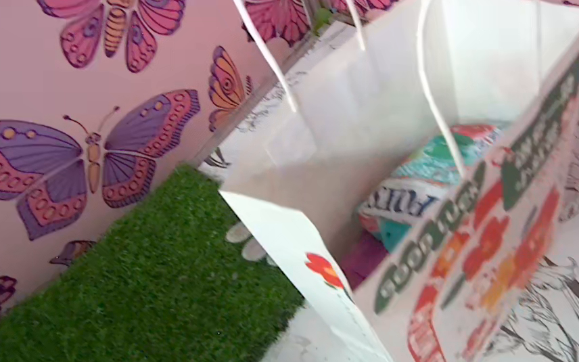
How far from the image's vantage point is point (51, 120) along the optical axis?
1.923 feet

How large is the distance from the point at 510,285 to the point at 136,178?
52.4 cm

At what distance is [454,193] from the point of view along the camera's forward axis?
0.702ft

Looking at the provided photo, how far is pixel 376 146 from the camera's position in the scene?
362mm

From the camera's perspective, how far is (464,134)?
1.167 feet

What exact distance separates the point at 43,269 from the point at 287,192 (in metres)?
0.466

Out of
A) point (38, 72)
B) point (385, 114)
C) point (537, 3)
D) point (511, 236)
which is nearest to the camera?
point (537, 3)

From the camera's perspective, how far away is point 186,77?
26.88 inches

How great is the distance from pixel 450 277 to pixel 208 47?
53.5 cm

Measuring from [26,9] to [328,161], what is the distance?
0.376 metres

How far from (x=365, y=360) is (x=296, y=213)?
0.865 ft

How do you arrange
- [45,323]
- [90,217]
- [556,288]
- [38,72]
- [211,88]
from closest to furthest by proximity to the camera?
[556,288], [38,72], [45,323], [90,217], [211,88]

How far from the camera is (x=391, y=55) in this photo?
326 mm

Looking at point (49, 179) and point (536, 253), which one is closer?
point (536, 253)

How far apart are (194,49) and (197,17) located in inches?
1.65

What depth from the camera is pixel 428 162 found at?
344 mm

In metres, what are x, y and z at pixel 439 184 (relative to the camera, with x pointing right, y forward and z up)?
(0.109, 0.315, -0.002)

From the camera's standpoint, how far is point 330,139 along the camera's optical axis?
1.092 feet

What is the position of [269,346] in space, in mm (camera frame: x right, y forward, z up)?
(-15, 496, -160)

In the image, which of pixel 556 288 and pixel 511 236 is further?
pixel 556 288

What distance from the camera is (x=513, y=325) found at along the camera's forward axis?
0.413 meters

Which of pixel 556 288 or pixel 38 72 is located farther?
pixel 38 72

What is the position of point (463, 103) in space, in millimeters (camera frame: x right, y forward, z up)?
(153, 377, 63)
